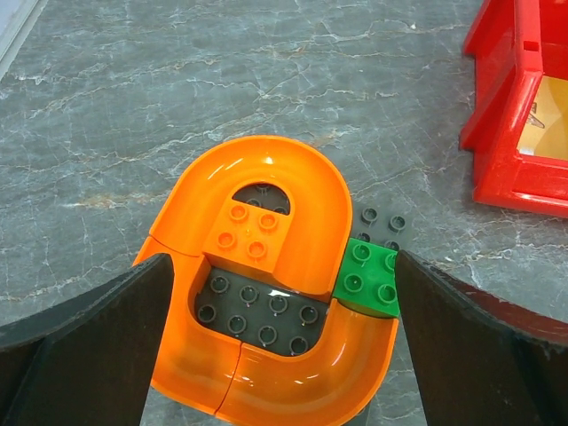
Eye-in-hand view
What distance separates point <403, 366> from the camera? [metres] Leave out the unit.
0.189

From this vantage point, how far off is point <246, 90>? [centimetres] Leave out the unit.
27.7

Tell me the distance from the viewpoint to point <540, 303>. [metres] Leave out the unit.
0.202

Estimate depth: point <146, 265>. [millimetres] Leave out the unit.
127

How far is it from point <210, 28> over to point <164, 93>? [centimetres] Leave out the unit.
7.5

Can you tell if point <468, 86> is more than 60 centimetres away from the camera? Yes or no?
No

